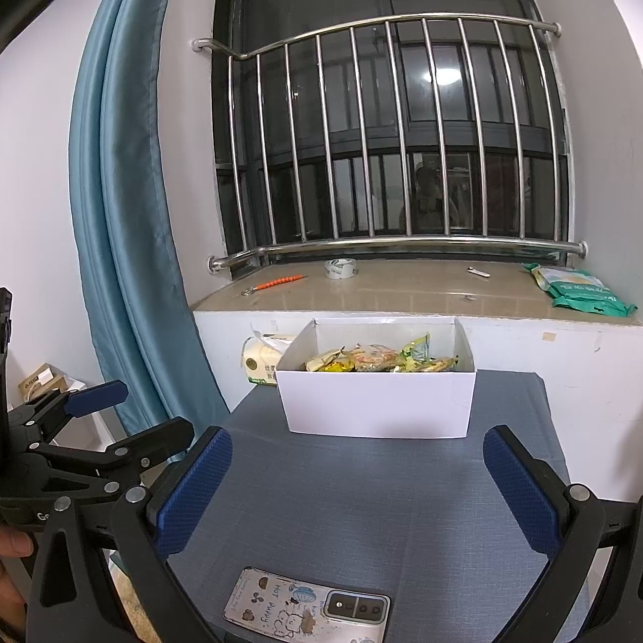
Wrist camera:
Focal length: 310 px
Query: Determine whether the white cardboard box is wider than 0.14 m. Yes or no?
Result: yes
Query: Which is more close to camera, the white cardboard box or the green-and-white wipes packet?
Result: It looks like the white cardboard box is nearer.
